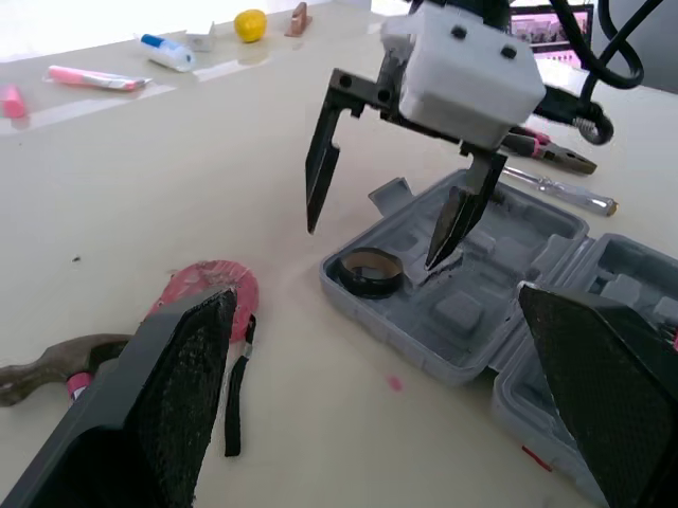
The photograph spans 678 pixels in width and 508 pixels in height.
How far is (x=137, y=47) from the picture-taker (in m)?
0.616

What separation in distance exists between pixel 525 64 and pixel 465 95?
2.4 centimetres

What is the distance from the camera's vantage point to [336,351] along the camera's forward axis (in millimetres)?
232

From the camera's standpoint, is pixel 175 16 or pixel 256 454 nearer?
pixel 256 454

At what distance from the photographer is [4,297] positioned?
9.66 inches

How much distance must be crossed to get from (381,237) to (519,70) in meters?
0.173

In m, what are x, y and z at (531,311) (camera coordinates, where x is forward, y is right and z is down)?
(0.099, 0.045, 0.014)

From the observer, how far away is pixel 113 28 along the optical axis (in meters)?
0.613

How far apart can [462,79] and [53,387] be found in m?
0.229

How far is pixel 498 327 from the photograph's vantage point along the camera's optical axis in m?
0.238

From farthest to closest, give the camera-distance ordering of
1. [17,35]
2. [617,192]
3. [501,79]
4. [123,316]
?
[17,35], [617,192], [123,316], [501,79]

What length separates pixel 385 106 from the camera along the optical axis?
0.208 meters

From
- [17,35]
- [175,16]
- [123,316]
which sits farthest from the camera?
[175,16]

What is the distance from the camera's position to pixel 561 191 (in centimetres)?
37.9

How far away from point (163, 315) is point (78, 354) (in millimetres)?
175

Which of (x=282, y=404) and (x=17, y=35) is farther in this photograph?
(x=17, y=35)

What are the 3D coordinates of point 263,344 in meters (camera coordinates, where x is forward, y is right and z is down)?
(0.233, -0.044, 0.051)

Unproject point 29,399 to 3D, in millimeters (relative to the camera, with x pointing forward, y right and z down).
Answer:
(198, -150, 70)

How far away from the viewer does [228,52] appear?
62.1 centimetres

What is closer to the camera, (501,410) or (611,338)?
(611,338)

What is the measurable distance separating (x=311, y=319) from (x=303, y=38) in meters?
0.603

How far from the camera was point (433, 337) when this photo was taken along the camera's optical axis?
23.9 centimetres

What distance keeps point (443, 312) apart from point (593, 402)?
0.177 meters
